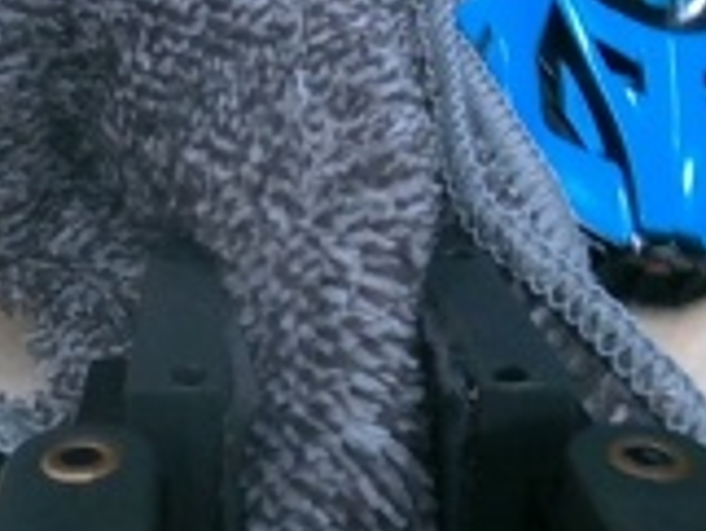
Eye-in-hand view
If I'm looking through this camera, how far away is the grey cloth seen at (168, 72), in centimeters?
8.4 cm, roughly.
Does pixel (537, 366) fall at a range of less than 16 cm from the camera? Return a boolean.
true
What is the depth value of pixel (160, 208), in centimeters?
That's 9.0 cm.
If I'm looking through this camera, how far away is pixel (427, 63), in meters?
Somewhere near 0.091 m.
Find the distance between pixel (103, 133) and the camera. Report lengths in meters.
Approximately 0.090 m.
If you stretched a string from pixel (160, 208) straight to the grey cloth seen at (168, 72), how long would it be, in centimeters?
Best guess: 1.4 cm.
